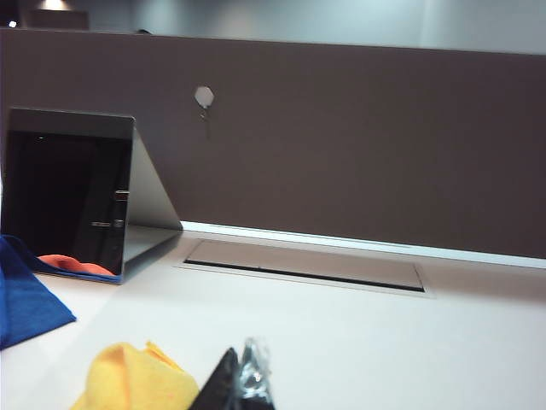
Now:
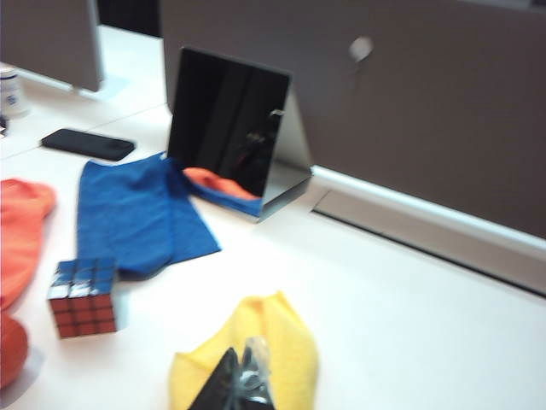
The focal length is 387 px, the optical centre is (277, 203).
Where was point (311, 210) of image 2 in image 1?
[183, 262]
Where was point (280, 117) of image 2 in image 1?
[128, 164]
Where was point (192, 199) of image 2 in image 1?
[36, 274]
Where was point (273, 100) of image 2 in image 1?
[118, 148]
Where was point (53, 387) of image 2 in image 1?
out of view
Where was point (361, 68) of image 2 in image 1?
[208, 117]
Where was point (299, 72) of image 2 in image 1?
[149, 129]
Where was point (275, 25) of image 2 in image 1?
[116, 87]
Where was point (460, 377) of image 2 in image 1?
[356, 376]
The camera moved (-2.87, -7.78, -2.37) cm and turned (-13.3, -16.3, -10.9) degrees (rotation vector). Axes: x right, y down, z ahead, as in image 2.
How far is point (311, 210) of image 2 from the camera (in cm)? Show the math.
Same point in image 1: (183, 262)
Lens distortion: small
Corrected for the turn = (183, 262) rotated by (13.3, 16.3, 10.9) degrees = (294, 163)
Parallax in y = 163 − 210 = -47 px
Pixels from centre = 163 − 203 = -40 px
Depth = (focal length × move down − pixels from centre × move ahead) ÷ parallax = (387 × (-7.78) − (-40) × (-2.37)) ÷ (-47) = (-3010.86 − 94.8) ÷ (-47) = -3105.66 ÷ (-47) = 66.1 cm
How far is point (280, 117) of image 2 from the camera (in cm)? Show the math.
Same point in image 1: (128, 164)
Lens distortion: small
Corrected for the turn = (128, 164) rotated by (13.3, 16.3, 10.9) degrees = (258, 57)
Parallax in y = 57 − 117 = -60 px
Pixels from centre = 57 − 203 = -146 px
Depth = (focal length × move down − pixels from centre × move ahead) ÷ parallax = (387 × (-7.78) − (-146) × (-2.37)) ÷ (-60) = (-3010.86 − 346.02) ÷ (-60) = -3356.88 ÷ (-60) = 55.9 cm
